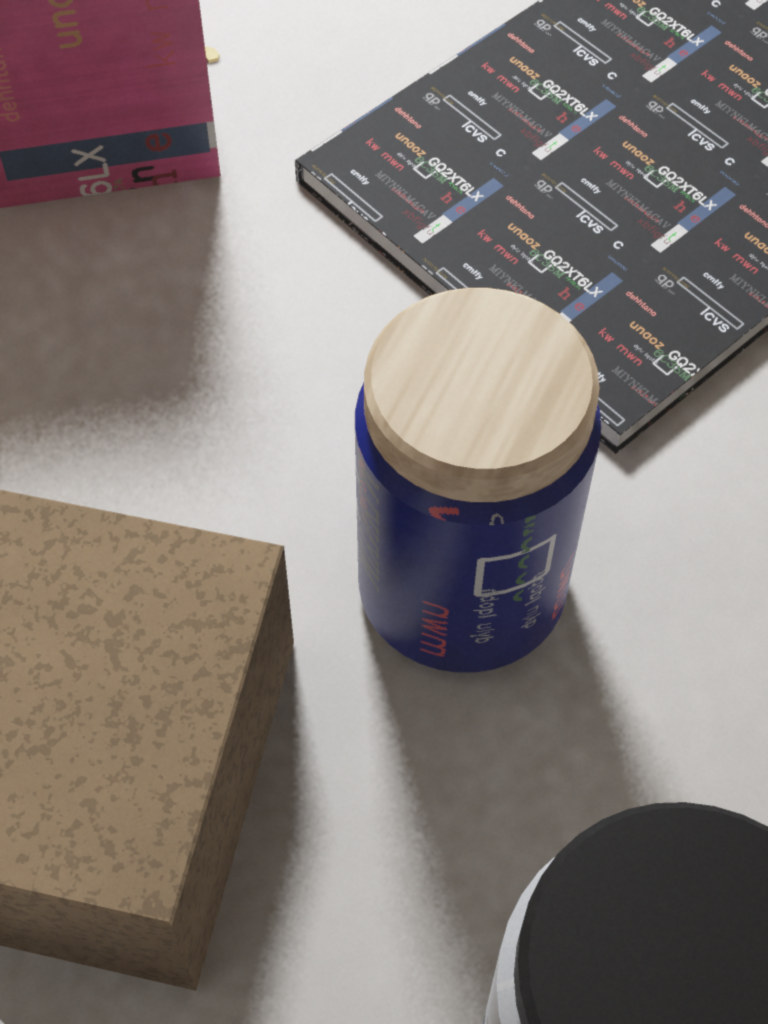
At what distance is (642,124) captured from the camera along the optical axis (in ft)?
1.973

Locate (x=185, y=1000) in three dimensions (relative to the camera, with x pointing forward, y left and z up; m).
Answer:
(0.444, 0.056, -0.137)

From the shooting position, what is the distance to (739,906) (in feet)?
1.053

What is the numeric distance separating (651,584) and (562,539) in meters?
0.083

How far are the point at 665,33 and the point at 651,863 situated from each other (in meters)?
0.403

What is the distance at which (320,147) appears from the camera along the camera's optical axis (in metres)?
0.595

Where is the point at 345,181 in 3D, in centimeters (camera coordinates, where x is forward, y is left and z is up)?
(58.6, 1.4, 12.2)

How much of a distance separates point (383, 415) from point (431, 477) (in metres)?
0.020

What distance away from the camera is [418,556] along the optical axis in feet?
1.429

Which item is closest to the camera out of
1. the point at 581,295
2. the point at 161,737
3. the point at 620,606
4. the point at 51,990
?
the point at 161,737

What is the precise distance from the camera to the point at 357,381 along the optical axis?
1.818 feet

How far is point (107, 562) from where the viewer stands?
44.4 centimetres

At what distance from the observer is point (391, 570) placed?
453mm

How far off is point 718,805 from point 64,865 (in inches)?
7.70

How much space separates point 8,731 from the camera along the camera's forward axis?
0.418m

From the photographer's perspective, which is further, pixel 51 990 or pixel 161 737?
pixel 51 990

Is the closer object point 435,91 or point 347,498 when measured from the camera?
point 347,498
